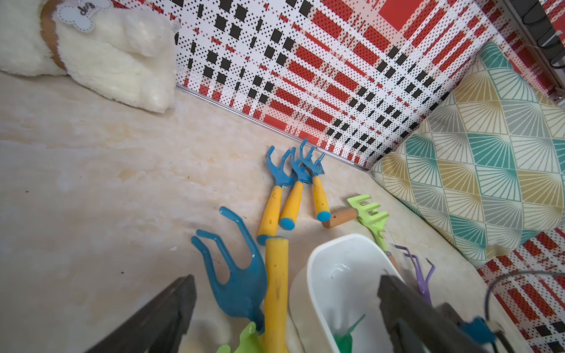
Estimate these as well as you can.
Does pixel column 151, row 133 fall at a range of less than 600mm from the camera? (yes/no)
yes
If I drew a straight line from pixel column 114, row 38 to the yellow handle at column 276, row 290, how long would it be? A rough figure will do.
It's about 342mm.
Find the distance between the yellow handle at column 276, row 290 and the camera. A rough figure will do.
Around 189mm.
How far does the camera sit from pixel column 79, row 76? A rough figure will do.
It's about 273mm away.
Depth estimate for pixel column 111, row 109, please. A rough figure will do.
The depth is 298mm.
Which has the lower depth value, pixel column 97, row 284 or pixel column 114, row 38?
Pixel column 97, row 284 is nearer.
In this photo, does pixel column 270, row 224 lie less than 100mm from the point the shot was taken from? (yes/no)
no
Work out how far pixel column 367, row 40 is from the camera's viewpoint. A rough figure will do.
Looks like 447mm.
